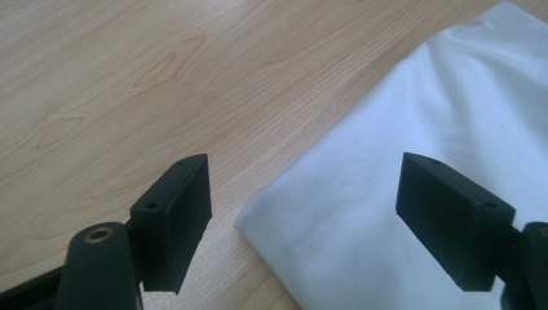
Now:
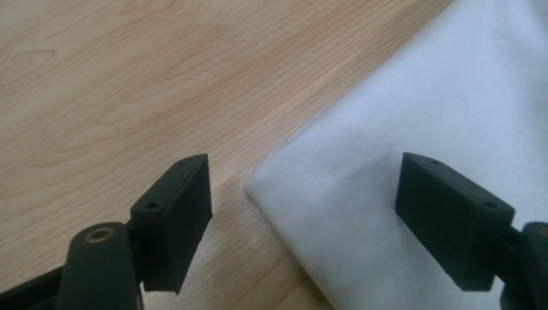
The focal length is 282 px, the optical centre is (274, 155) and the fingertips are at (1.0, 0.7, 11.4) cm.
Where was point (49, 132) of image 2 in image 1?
[80, 183]
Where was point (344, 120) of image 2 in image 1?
[305, 168]
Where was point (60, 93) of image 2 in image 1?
[87, 152]
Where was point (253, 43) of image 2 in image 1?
[240, 105]
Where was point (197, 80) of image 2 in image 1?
[196, 137]
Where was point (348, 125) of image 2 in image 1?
[307, 173]
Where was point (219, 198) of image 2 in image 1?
[215, 231]
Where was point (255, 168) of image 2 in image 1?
[243, 206]
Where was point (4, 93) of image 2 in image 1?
[43, 153]
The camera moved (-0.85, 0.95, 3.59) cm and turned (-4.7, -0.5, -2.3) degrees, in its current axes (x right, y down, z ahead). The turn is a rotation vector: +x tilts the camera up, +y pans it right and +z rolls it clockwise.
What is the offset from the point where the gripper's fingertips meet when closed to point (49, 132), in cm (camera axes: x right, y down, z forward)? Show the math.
In image 1: (80, 183)
Lens distortion: small
Without the rotation = (80, 183) rotated by (4.7, 0.5, 2.3) degrees = (84, 152)
Shift in x = 84 - 49 = 35 px
Pixels from centre = 84 - 274 = -190 px
Depth = (focal length * move right - pixels from centre * move ahead) / shift = (282 * (-0.85) - (-190) * 3.59) / 35 = (-239.7 - (-682.1)) / 35 = 442.4 / 35 = 12.6 cm
Right of the camera = (x - centre x) * depth / focal length = (49 - 274) * 12.6 / 282 = -10.1 cm
Down from the camera = (y - centre y) * depth / focal length = (132 - 155) * 12.6 / 282 = -1.0 cm
Offset = (right, down, depth) - fingertips = (-10.1, -1.0, 12.6) - (1.0, 0.7, 11.4) = (-11.1, -1.7, 1.2) cm
Would the fingertips close on that exact spot? no
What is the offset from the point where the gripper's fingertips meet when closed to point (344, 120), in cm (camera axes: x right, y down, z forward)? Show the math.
In image 1: (305, 168)
Lens distortion: small
Without the rotation = (305, 168) rotated by (4.7, 0.5, 2.3) degrees = (307, 146)
Shift in x = 307 - 344 = -37 px
Pixels from centre = 307 - 274 = 33 px
Depth = (focal length * move right - pixels from centre * move ahead) / shift = (282 * (-0.85) - 33 * 3.59) / (-37) = (-239.7 - 118.47) / (-37) = -358.17 / (-37) = 9.7 cm
Right of the camera = (x - centre x) * depth / focal length = (344 - 274) * 9.7 / 282 = 2.4 cm
Down from the camera = (y - centre y) * depth / focal length = (120 - 155) * 9.7 / 282 = -1.2 cm
Offset = (right, down, depth) - fingertips = (2.4, -1.2, 9.7) - (1.0, 0.7, 11.4) = (1.4, -1.9, -1.7) cm
Would the fingertips close on that exact spot? no
